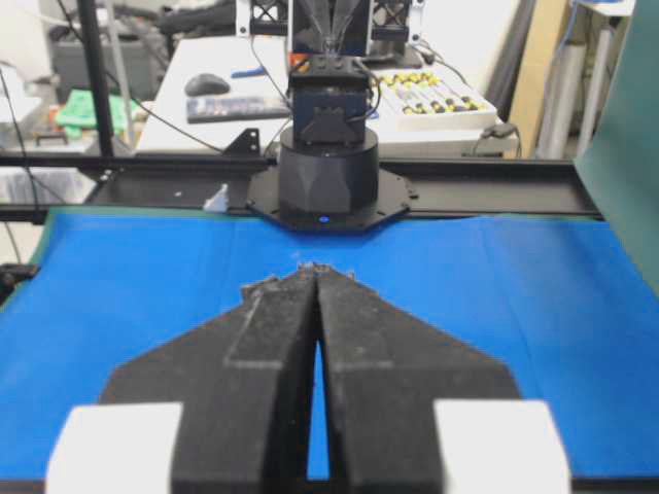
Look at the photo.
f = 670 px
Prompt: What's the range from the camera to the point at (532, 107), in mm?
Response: 2928 mm

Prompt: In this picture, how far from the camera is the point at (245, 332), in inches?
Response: 3.8 in

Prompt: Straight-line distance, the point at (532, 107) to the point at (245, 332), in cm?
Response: 305.0 cm

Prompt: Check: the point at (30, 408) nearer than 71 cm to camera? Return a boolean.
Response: true

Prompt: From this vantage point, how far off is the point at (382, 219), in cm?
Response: 80.7 cm

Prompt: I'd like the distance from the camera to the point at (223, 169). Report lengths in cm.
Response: 95.2 cm

